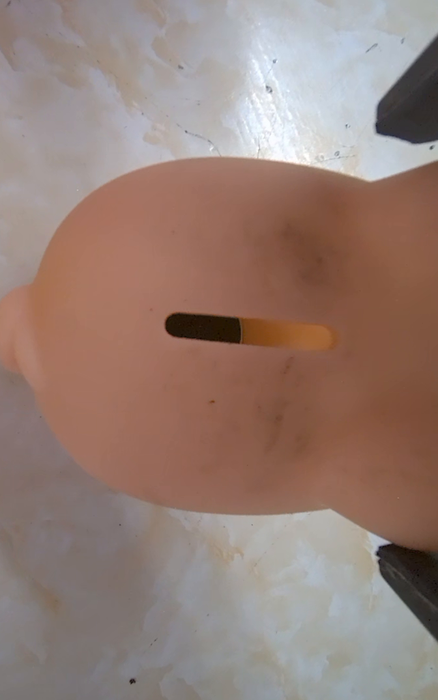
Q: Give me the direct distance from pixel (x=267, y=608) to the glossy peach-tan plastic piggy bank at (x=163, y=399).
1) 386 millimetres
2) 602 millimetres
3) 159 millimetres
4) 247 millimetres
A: 3)
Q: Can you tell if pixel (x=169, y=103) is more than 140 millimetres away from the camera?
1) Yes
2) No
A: 1)
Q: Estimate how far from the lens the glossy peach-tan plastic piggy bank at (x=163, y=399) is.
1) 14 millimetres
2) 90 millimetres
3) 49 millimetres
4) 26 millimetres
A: 2)
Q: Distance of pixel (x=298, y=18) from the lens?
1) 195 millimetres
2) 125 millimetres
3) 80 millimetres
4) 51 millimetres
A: 1)
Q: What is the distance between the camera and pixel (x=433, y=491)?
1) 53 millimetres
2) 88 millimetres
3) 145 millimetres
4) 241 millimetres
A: 2)
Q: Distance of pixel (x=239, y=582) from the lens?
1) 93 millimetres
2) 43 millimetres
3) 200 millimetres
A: 3)
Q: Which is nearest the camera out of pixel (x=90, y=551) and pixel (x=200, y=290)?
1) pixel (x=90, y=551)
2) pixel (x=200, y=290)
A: 2)
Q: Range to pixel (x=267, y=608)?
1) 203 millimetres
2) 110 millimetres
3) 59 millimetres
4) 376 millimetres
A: 1)
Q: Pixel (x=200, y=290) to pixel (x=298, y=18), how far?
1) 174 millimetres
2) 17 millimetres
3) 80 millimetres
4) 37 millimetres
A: 1)
